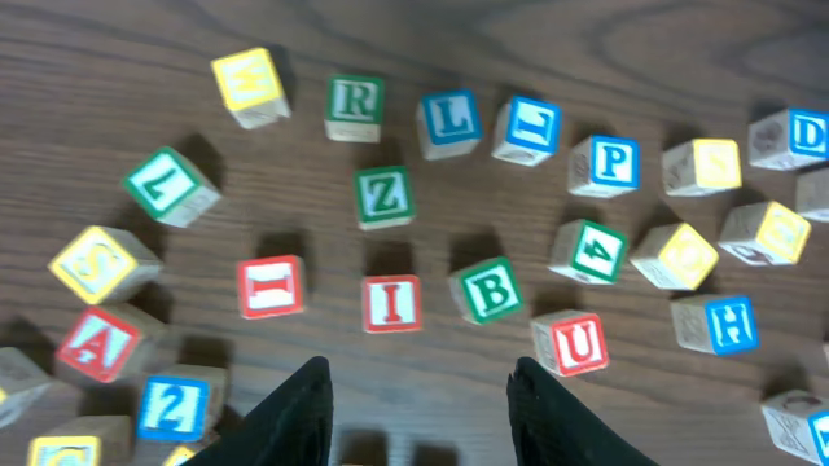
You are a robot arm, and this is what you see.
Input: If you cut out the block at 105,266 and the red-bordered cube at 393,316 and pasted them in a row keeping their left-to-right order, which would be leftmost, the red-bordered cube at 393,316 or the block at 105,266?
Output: the block
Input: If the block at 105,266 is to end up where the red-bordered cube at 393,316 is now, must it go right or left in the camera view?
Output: right
